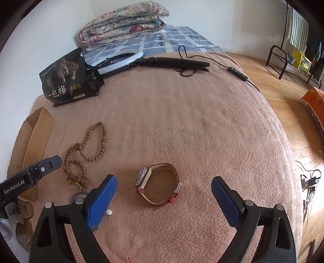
Question: Can you tell me which is farther away, the black snack bag @ [66, 76] or the pearl earring @ [109, 212]? Reply in plain English.
Answer: Farther: the black snack bag

Question: The red-brown strap @ [159, 185] — depth? Roughly is fine. Reply in plain English.
Answer: About 0.16 m from the camera.

Question: In this image, is the point at [250, 93] over 0.1 m away from the camera?
Answer: Yes.

Question: What's the straight distance from the red-brown strap @ [159, 185] over to the pearl earring @ [109, 212]? Roughly is fine. Reply in plain English.
Answer: Best guess: 0.08 m.

Question: What's the range from the camera to the point at [150, 215]? Roughly is fine. Reply in plain English.
Answer: That's 0.14 m.

Question: Tell me if the point at [130, 40] is beyond 0.27 m from the camera.
Answer: Yes.

Question: Is the point at [154, 136] more than 0.3 m from where the picture was taken?
Answer: No.

